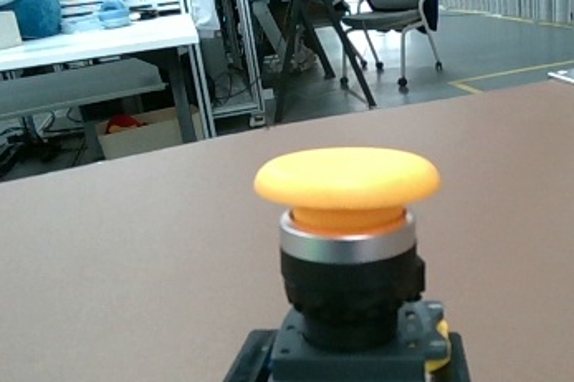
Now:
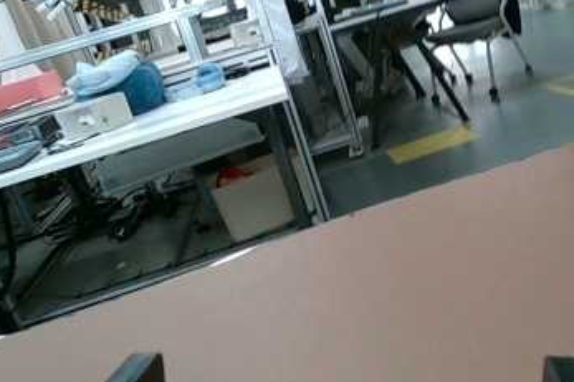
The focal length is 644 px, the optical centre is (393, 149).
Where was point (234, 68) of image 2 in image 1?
[141, 9]
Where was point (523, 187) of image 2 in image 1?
[448, 118]
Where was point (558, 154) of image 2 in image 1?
[483, 96]
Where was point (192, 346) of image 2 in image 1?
[82, 224]
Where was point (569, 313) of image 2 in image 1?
[495, 213]
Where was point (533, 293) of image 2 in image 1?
[458, 196]
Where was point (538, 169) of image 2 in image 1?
[463, 105]
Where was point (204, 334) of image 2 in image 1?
[96, 215]
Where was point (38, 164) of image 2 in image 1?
out of view
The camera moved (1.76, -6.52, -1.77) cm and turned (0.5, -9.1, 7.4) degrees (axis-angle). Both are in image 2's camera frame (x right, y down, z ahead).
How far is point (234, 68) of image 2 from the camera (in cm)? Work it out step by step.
In image 1: (141, 9)
Lens distortion: small
Without the rotation = (141, 9) rotated by (-0.5, 9.1, -7.4) degrees = (239, 47)
Shift in y = 47 - 68 = -21 px
Pixels from centre = 47 - 149 = -102 px
Depth = (focal length · move down - pixels from centre · move ahead) / shift = (644 · (-6.52) - (-102) · (-1.77)) / (-21) = (-4198.88 - 180.54) / (-21) = -4379.42 / (-21) = 208.5 cm
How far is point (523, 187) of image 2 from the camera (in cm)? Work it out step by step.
In image 1: (448, 118)
Lens distortion: small
Without the rotation = (448, 118) rotated by (-0.5, 9.1, -7.4) degrees = (549, 109)
Shift in y = 109 - 187 = -78 px
Pixels from centre = 109 - 149 = -40 px
Depth = (focal length · move down - pixels from centre · move ahead) / shift = (644 · (-6.52) - (-40) · (-1.77)) / (-78) = (-4198.88 - 70.8) / (-78) = -4269.68 / (-78) = 54.7 cm
